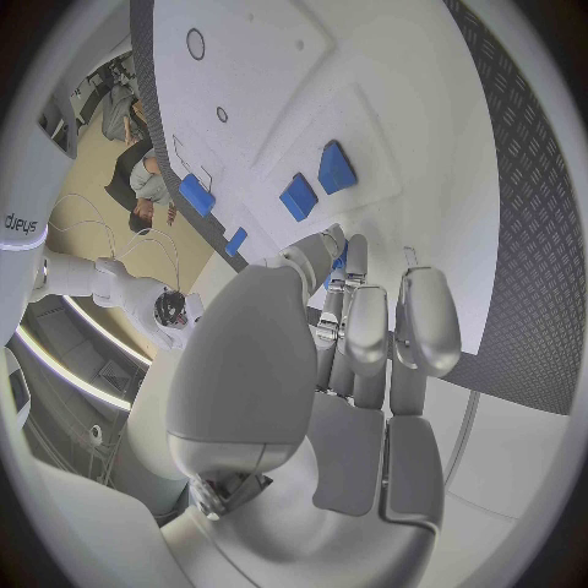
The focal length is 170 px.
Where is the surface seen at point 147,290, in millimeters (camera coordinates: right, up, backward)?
(-355, 10, -305)

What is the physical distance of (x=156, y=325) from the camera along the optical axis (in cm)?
29.3

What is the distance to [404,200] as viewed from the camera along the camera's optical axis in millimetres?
79

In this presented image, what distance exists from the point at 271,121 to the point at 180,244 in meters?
1.94

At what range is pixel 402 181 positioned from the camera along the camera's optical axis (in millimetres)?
72

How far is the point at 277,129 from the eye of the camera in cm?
9.0

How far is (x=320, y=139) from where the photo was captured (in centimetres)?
7.8

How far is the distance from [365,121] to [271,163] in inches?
3.28

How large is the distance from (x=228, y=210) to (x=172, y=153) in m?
0.14

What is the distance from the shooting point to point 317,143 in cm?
8.1

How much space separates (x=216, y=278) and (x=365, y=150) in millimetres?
1742

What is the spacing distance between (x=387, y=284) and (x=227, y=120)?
0.18m

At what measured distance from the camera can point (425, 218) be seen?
0.08m

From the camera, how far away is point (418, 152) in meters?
0.06

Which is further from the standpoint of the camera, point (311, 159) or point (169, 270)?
point (169, 270)

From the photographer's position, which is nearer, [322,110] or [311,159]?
[322,110]

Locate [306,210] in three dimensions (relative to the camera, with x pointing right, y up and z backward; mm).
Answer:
(7, 48, -110)

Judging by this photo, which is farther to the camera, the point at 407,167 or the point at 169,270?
the point at 169,270

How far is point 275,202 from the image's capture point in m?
0.16

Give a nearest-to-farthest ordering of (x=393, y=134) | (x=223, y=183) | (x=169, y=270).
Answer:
(x=393, y=134) → (x=223, y=183) → (x=169, y=270)

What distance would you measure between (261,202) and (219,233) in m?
0.31

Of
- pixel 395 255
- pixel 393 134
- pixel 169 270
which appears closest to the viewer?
pixel 393 134

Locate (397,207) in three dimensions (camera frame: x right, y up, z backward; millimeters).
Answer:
(62, 44, -86)
